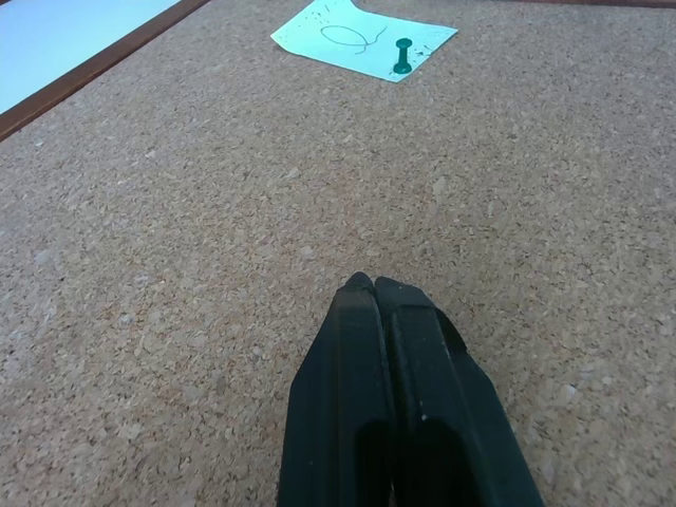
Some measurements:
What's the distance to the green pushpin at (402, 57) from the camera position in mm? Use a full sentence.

In camera coordinates, the green pushpin at (402, 57) has a depth of 185 millimeters.

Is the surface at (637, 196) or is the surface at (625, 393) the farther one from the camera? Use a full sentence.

Of the surface at (637, 196) and the surface at (625, 393), the one sitting further away is the surface at (637, 196).

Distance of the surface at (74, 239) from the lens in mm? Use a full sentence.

Along the camera's viewing axis, the surface at (74, 239) is 137 millimeters out.

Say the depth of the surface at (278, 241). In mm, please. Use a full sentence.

By my estimate, the surface at (278, 241) is 126 millimeters from the camera.

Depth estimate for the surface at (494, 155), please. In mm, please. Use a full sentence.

The depth of the surface at (494, 155) is 138 millimeters.

